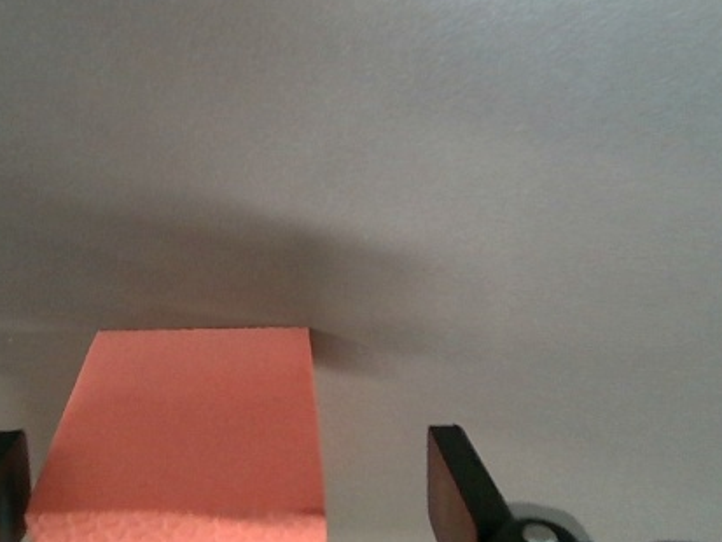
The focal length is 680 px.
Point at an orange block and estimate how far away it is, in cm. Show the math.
Pixel: (179, 497)
Edge pixels: (44, 467), (320, 467)
Size in pixels = 320 - 44 = 276 px
Real size ≈ 5.8 cm
Depth = focal length × real size / size in pixels = 680 × 5.8 / 276 = 14.3 cm
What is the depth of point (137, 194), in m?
0.17
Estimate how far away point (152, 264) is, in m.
0.18
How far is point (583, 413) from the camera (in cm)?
19.6
